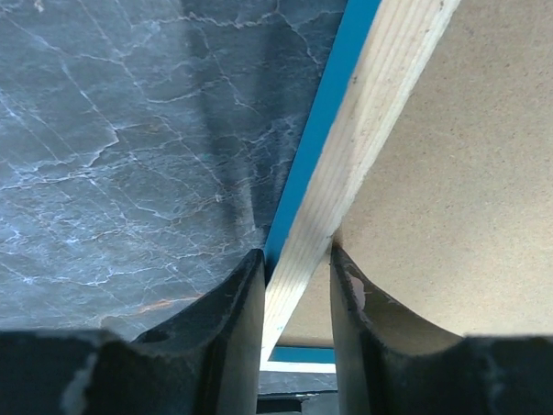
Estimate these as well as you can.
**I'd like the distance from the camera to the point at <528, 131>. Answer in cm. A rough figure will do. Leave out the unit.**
12

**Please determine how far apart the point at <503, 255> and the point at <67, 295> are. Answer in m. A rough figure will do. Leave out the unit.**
0.20

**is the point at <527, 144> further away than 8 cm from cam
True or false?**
true

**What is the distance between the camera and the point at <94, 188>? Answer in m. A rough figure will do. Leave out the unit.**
0.13

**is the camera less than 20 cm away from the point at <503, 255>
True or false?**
true

